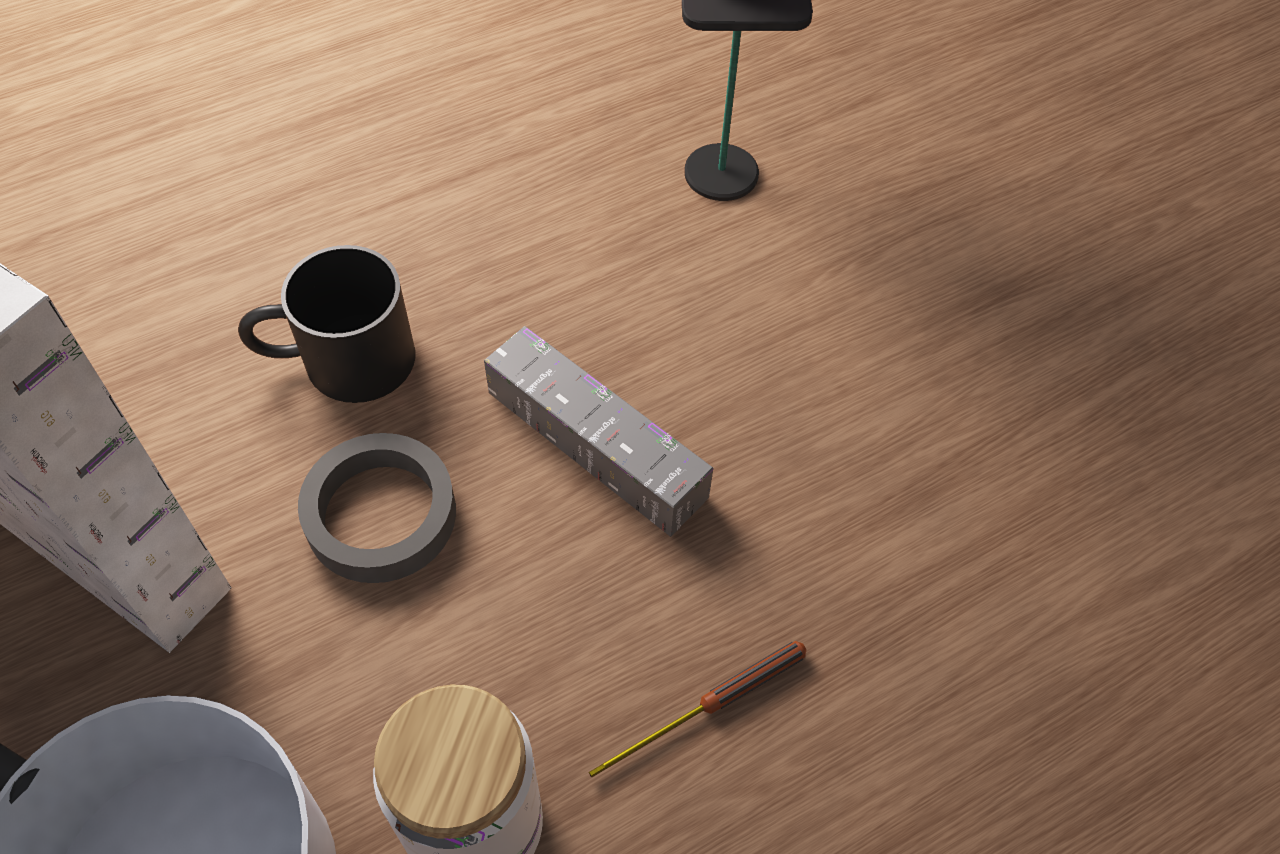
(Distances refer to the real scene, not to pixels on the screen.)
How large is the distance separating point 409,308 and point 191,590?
0.904 feet

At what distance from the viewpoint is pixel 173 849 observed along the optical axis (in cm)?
70.1

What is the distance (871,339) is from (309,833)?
0.53 m

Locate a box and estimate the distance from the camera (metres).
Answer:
(599, 430), 0.815 metres

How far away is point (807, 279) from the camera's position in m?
0.94

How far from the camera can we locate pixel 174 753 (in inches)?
28.23

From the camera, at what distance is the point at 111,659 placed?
0.77 metres

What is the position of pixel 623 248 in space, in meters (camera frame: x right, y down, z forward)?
(-0.013, -0.142, 0.957)

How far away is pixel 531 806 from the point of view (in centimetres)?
63.9

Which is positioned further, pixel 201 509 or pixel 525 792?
pixel 201 509

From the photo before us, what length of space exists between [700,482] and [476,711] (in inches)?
9.70

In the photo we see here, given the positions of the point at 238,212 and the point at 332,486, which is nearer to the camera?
the point at 332,486

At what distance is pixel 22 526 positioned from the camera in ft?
2.44

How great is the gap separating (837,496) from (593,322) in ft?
0.75

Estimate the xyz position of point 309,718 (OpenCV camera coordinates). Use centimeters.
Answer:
(-20.5, 18.1, 74.8)

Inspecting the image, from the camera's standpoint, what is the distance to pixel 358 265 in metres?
0.86

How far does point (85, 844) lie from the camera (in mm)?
701

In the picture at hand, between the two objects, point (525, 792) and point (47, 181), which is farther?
point (47, 181)
